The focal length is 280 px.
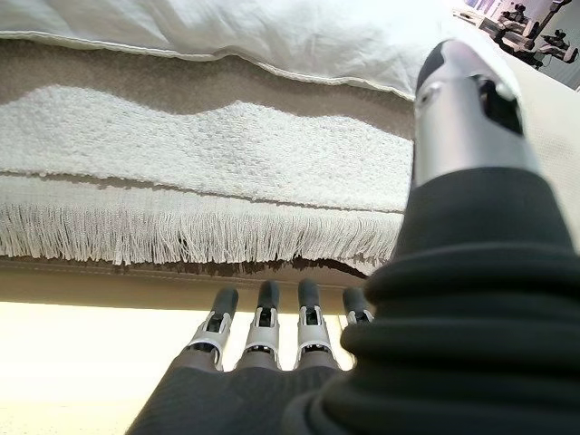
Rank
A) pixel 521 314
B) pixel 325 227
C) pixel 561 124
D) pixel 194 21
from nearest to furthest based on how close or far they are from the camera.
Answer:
pixel 521 314 < pixel 194 21 < pixel 325 227 < pixel 561 124

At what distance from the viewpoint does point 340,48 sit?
23.4cm

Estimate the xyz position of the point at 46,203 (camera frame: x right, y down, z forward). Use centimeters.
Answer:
(-17.4, -1.1, 20.5)

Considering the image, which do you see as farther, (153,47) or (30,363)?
(30,363)

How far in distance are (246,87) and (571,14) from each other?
2.933 m

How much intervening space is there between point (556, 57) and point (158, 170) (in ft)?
10.236

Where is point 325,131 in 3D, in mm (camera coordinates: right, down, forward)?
(42, -87, 279)

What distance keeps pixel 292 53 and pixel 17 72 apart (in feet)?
0.660

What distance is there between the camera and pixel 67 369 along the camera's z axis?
1.056ft

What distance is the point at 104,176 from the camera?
0.214 meters

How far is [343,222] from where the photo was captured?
0.276 meters

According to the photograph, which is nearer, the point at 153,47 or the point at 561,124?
the point at 153,47

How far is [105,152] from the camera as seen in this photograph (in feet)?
0.704

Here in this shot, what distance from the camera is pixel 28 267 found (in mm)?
221

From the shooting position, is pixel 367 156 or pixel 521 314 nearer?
pixel 521 314

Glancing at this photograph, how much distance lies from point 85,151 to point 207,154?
0.294 feet

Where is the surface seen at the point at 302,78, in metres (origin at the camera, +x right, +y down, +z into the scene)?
(0.016, -0.121, 0.241)

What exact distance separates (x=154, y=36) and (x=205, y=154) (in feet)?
0.290

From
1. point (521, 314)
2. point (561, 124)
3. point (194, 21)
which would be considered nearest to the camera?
point (521, 314)

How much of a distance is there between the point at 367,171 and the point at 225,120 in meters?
0.155

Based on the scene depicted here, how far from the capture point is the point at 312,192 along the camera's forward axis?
0.270 m

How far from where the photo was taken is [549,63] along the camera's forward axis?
2.147m

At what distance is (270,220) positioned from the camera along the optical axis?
0.254 m
